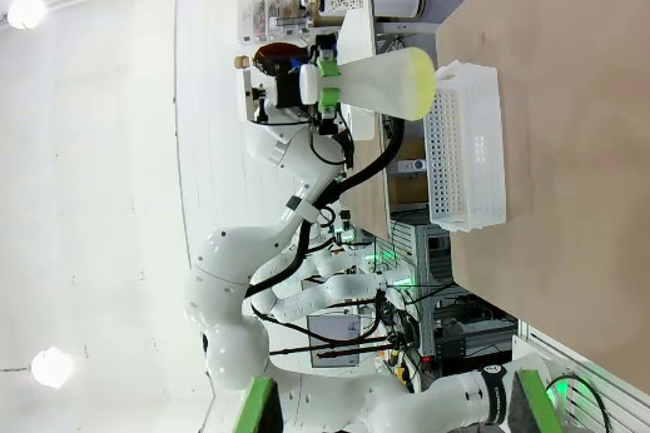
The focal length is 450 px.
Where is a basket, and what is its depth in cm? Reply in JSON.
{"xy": [450, 132], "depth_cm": 89.9}
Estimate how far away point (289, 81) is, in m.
0.62
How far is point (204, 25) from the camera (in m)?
4.15
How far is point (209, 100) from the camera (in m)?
4.31
